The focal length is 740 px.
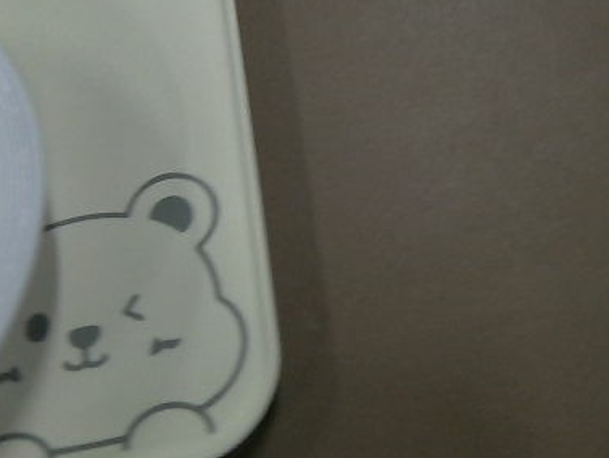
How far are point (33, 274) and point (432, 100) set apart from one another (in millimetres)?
170

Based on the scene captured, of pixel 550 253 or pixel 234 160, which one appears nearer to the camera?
pixel 550 253

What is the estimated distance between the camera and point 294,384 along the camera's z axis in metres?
0.273

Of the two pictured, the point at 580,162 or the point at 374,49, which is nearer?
the point at 580,162

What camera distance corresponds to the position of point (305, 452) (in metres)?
0.266

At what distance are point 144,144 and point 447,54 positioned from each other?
130mm

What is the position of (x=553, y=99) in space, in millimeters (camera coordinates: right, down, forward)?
(101, -53, 292)

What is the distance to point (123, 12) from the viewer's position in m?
0.331

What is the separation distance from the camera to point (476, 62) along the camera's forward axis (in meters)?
0.302

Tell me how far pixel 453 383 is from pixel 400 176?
8.2 cm

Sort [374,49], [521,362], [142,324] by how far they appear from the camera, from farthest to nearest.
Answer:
[374,49] → [142,324] → [521,362]

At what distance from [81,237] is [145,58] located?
0.265 ft

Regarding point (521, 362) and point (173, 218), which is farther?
point (173, 218)

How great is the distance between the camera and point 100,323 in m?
0.288

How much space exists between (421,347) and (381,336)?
0.050 ft

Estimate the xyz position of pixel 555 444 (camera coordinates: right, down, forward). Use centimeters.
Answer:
(8.7, 7.5, 25.4)

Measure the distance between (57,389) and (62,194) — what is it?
76mm

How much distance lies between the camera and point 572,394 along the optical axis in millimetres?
258

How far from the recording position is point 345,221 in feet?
0.948

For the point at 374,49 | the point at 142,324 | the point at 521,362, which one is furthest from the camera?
the point at 374,49

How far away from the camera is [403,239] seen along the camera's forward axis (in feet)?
0.931

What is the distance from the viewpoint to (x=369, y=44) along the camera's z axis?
31.1 cm

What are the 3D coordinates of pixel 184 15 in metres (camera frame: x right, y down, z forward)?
(-0.052, -0.093, 0.327)
